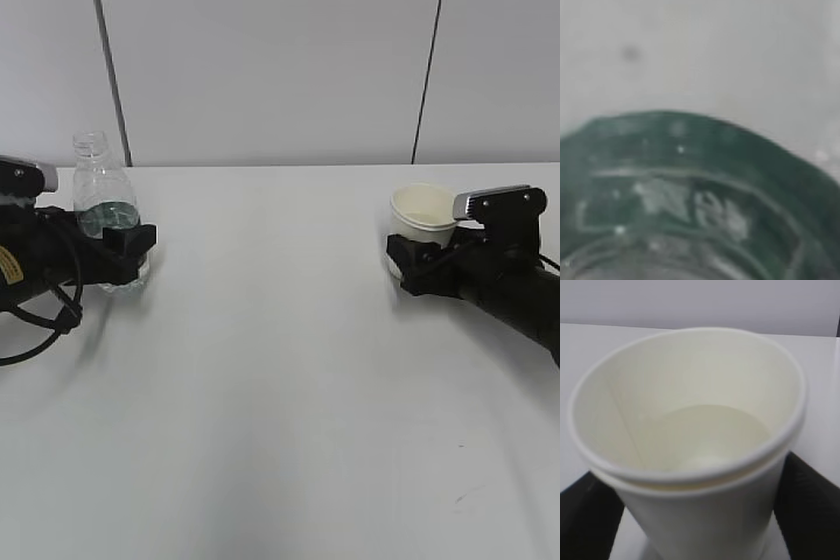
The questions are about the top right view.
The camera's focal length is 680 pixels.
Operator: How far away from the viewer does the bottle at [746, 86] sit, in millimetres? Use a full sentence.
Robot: The distance between the lens and the bottle at [746, 86] is 264 millimetres.
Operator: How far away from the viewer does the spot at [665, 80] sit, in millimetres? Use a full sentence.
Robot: The distance between the lens and the spot at [665, 80] is 257 millimetres.
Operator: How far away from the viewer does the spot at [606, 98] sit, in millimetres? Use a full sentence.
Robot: The distance between the lens and the spot at [606, 98] is 245 millimetres.
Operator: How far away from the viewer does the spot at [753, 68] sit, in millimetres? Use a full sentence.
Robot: The distance between the lens and the spot at [753, 68] is 272 millimetres.
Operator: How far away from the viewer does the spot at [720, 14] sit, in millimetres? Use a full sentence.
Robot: The distance between the lens and the spot at [720, 14] is 295 millimetres.
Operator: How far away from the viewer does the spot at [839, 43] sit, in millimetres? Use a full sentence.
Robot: The distance between the lens and the spot at [839, 43] is 296 millimetres.
